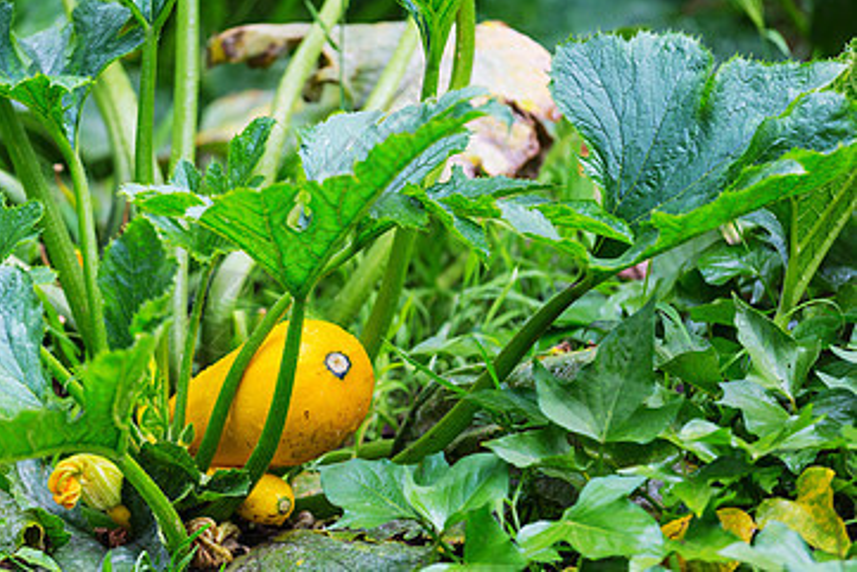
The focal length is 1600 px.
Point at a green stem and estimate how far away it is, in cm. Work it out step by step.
Location: (51, 212)
Edge pixels: (1, 98), (93, 338)
Size in the image = sqrt((93 - 1)**2 + (338 - 98)**2) = 257 px
True size ~ 22.6 cm
Depth = focal length * true size / size in the image = 1600 * 22.6 / 257 = 140.7 cm
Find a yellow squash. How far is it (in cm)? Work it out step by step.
Location: (309, 402)
Edge pixels: (195, 428), (371, 369)
Size in the image = sqrt((371 - 195)**2 + (428 - 369)**2) = 186 px
True size ~ 14.6 cm
Depth = focal length * true size / size in the image = 1600 * 14.6 / 186 = 125.6 cm
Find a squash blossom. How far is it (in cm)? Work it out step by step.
Location: (86, 482)
Edge pixels: (48, 478), (122, 485)
Size in the image = sqrt((122 - 48)**2 + (485 - 478)**2) = 74 px
True size ~ 5.7 cm
Depth = focal length * true size / size in the image = 1600 * 5.7 / 74 = 123.2 cm
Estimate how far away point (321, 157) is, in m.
1.140
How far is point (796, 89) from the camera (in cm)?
118.0
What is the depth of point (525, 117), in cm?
178.7
